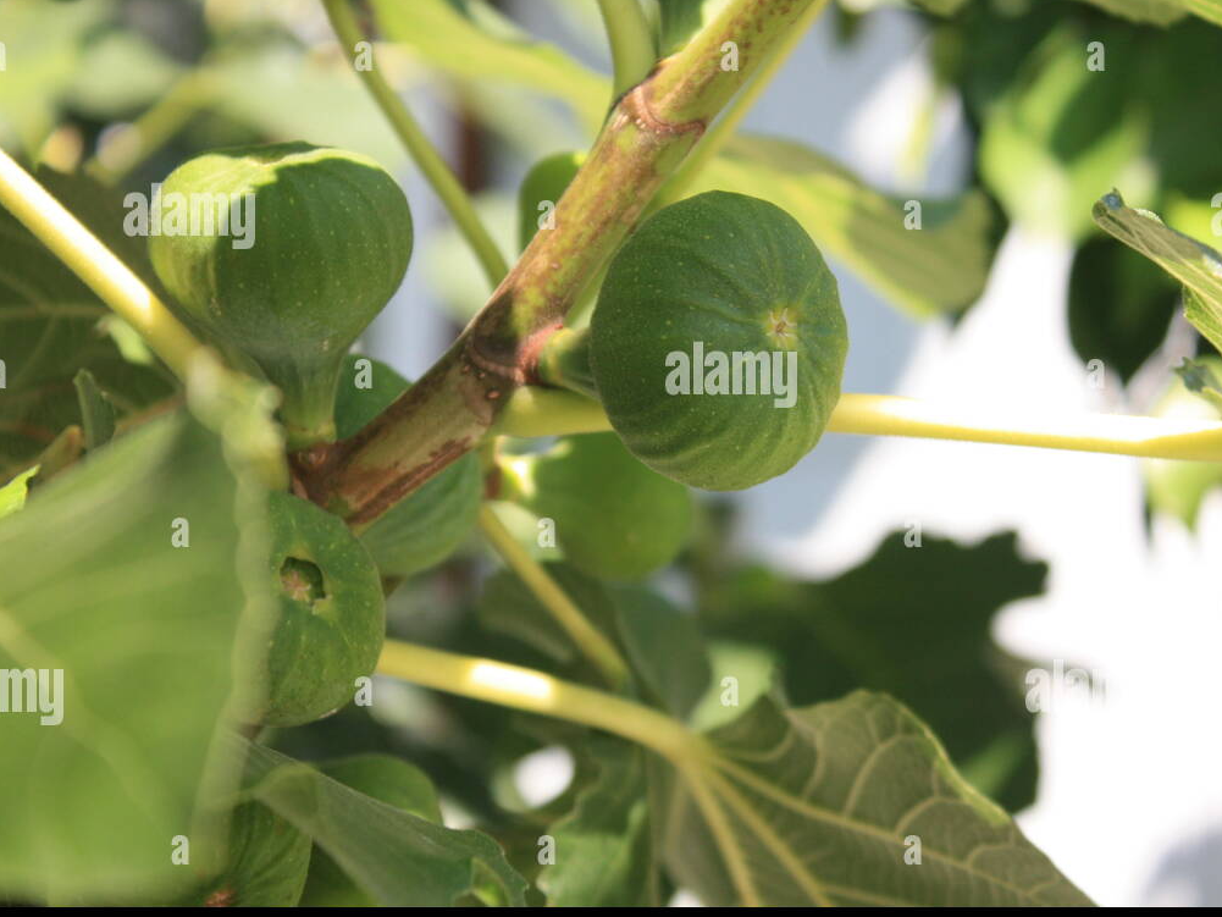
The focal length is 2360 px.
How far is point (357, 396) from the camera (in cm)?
35.4
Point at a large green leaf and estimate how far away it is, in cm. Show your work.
Pixel: (844, 816)
Edge pixels: (673, 788), (1085, 899)
Size in pixels = √((1085 - 673)² + (899 - 788)²) = 427 px
Physical size ≈ 7.3 cm
Depth = focal length × physical size / size in pixels = 2360 × 7.3 / 427 = 40.3 cm
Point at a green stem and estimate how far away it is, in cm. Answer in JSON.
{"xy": [581, 228], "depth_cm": 32.1}
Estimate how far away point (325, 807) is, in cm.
29.5
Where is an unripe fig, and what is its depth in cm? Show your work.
Pixel: (285, 260)
Edge pixels: (239, 149), (332, 438)
Size in pixels = √((332 - 239)² + (438 - 149)²) = 304 px
Physical size ≈ 4.2 cm
Depth = focal length × physical size / size in pixels = 2360 × 4.2 / 304 = 32.6 cm
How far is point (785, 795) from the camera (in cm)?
40.7
